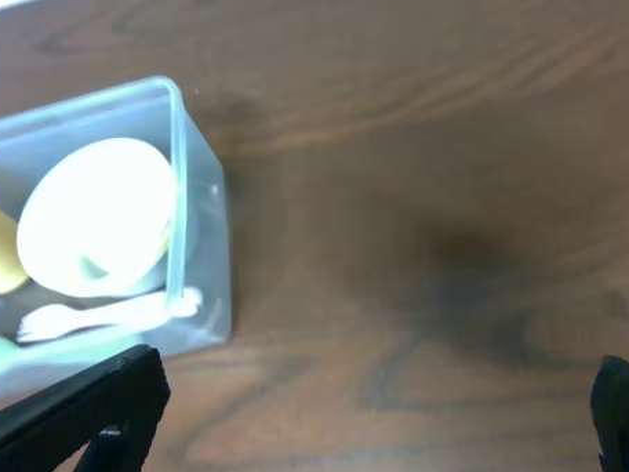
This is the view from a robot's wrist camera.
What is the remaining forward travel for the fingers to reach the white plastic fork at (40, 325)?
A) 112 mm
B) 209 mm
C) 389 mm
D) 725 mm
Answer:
B
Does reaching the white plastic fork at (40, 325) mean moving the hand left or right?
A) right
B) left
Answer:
B
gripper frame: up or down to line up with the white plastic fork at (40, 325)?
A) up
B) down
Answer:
B
